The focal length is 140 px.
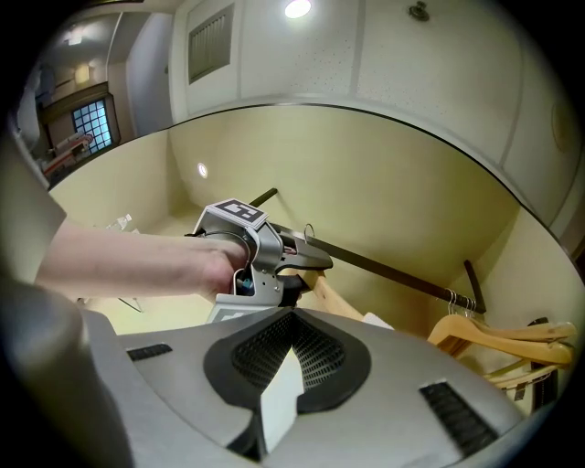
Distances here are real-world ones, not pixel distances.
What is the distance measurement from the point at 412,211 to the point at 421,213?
29 mm

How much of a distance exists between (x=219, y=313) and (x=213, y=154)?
0.693 metres

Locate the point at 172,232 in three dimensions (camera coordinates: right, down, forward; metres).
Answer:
(-0.730, -0.021, 0.676)

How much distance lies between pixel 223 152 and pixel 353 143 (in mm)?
508

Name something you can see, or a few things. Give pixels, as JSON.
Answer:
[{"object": "robe", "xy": [279, 406]}]

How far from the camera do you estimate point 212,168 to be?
0.589 m

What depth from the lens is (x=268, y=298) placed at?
0.116 metres

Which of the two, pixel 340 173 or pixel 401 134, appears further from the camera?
pixel 340 173

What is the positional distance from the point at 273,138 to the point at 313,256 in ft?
1.319

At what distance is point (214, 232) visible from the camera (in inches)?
6.14

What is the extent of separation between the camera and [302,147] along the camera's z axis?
367 mm

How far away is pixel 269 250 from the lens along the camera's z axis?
5.49 inches

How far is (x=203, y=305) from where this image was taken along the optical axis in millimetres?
424

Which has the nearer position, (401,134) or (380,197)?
(401,134)

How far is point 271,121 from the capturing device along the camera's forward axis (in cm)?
34.9

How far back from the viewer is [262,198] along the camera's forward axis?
0.454m

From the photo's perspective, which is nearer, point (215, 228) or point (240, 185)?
point (215, 228)

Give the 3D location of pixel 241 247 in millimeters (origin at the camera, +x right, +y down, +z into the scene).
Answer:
(-57, 12, 146)
